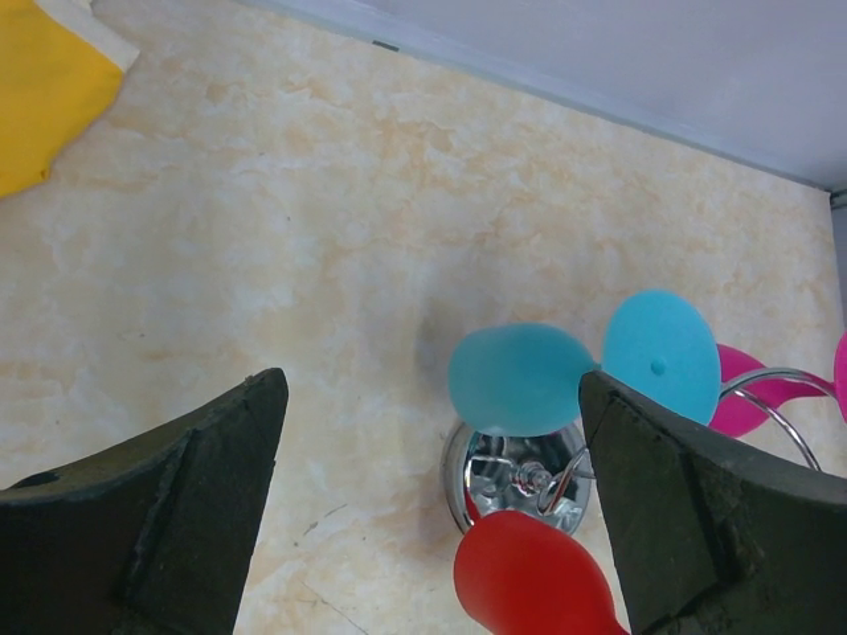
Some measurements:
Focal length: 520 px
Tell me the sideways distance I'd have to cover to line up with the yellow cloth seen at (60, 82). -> left 250 millimeters
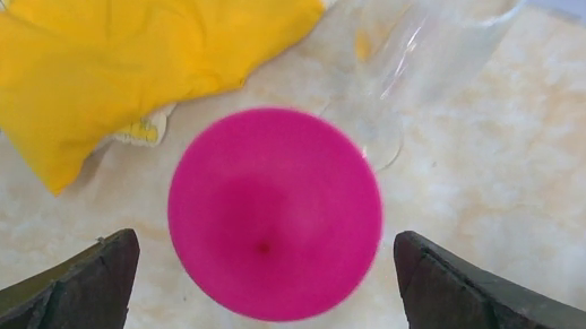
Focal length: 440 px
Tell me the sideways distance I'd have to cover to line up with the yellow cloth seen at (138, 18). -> left 97 millimeters
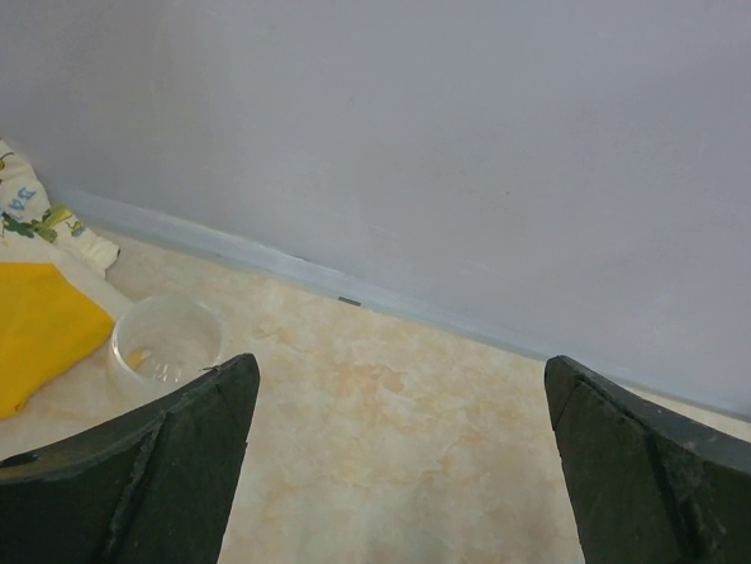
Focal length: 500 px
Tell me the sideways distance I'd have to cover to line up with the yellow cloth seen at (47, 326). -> left 275 millimeters
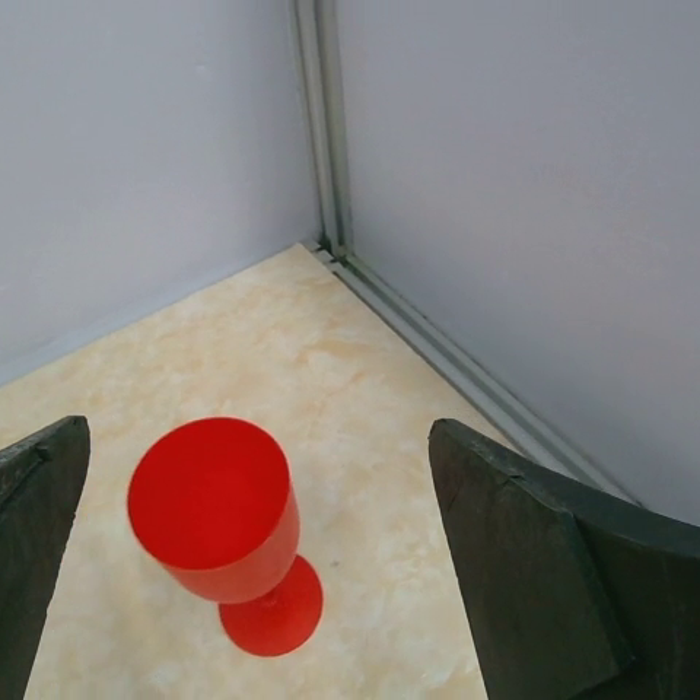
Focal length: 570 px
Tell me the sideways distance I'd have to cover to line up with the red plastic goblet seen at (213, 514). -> left 31 millimeters
